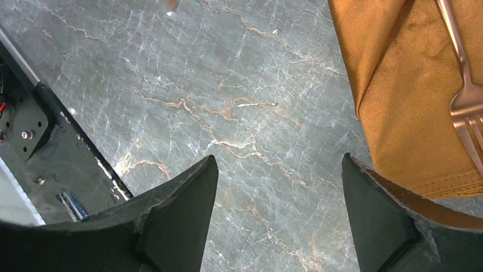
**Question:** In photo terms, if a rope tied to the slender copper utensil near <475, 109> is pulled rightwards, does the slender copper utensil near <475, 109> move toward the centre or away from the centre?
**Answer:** away from the centre

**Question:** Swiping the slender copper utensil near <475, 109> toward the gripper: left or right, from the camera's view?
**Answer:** left

